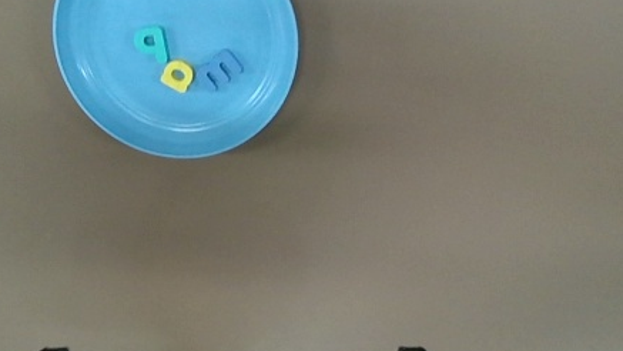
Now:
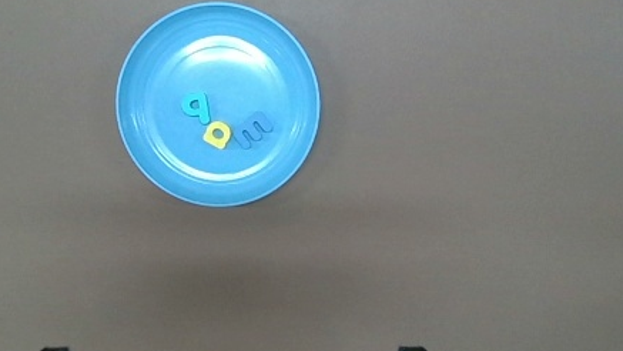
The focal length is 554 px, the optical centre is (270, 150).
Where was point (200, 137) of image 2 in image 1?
[156, 78]
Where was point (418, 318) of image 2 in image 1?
[394, 270]
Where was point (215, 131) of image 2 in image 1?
[175, 73]
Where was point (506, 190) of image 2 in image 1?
[507, 146]
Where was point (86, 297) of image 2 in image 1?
[41, 239]
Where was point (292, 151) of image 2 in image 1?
[265, 99]
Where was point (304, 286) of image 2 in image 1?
[275, 235]
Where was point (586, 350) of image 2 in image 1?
[565, 304]
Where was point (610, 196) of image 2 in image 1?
out of view
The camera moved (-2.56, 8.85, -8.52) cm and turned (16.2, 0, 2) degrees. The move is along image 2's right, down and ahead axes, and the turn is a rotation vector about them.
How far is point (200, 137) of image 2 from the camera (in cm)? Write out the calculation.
Match in image 1: (156, 78)
Lens distortion: small
Corrected for the turn = (156, 78) rotated by (-16.2, 0, -2) degrees = (156, 240)
Disparity in y = 240 - 137 = 103 px
Pixels from centre = 240 - 150 = 90 px
Depth = (focal length × move down - pixels from centre × move ahead) / disparity = (554 × 8.85 - 90 × (-8.52)) / 103 = (4902.9 - (-766.8)) / 103 = 5669.7 / 103 = 55.0 cm
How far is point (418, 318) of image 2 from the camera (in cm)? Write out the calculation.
Match in image 1: (394, 270)
Lens distortion: small
Corrected for the turn = (394, 270) rotated by (-16.2, 0, -2) degrees = (415, 445)
Disparity in y = 445 - 318 = 127 px
Pixels from centre = 445 - 150 = 295 px
Depth = (focal length × move down - pixels from centre × move ahead) / disparity = (554 × 8.85 - 295 × (-8.52)) / 127 = (4902.9 - (-2513.4)) / 127 = 7416.3 / 127 = 58.4 cm
